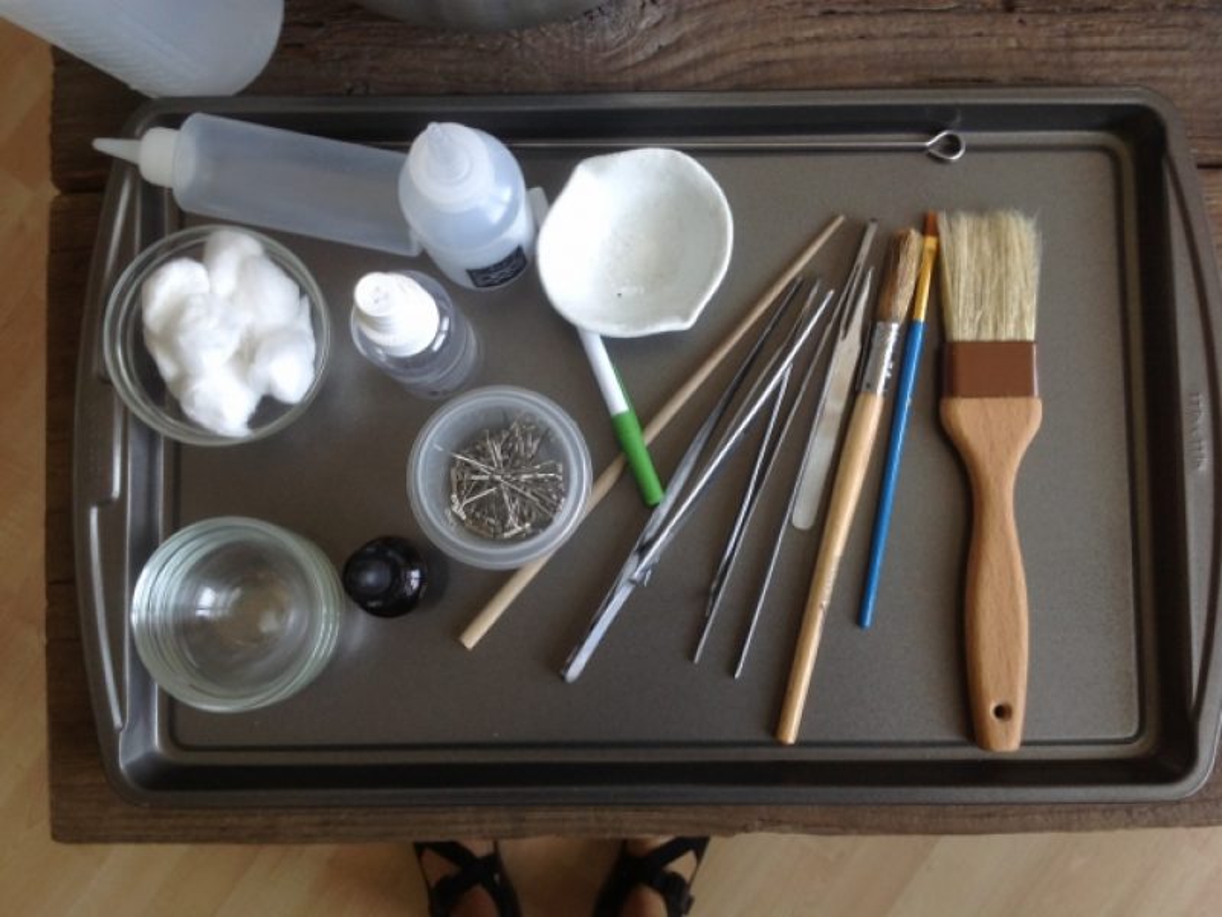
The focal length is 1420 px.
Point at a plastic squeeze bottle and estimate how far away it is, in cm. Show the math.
Position in the image: (277, 181)
Endpoints: (93, 141), (402, 211)
Size in pixels = sqrt((402 - 93)^2 + (211 - 141)^2) = 317 px
True size ≈ 12.6 cm
Depth = focal length * true size / size in pixels = 1420 * 12.6 / 317 = 56.4 cm
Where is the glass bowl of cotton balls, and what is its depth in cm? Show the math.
Position in the image: (216, 336)
Endpoints: (103, 330), (329, 343)
Size in pixels = sqrt((329 - 103)^2 + (343 - 330)^2) = 226 px
True size ≈ 8.7 cm
Depth = focal length * true size / size in pixels = 1420 * 8.7 / 226 = 54.7 cm
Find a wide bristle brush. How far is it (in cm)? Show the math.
Position in the image: (993, 445)
Endpoints: (989, 216), (998, 748)
Size in pixels = sqrt((998 - 989)^2 + (748 - 216)^2) = 532 px
True size ≈ 20.6 cm
Depth = focal length * true size / size in pixels = 1420 * 20.6 / 532 = 55.0 cm
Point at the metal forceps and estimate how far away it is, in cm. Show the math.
Position in the image: (686, 468)
Endpoints: (564, 679), (817, 288)
Size in pixels = sqrt((817 - 564)^2 + (679 - 288)^2) = 466 px
True size ≈ 18.2 cm
Depth = focal length * true size / size in pixels = 1420 * 18.2 / 466 = 55.5 cm
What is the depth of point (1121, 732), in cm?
55.1
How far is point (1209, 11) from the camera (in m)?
0.570
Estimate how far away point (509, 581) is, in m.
0.553
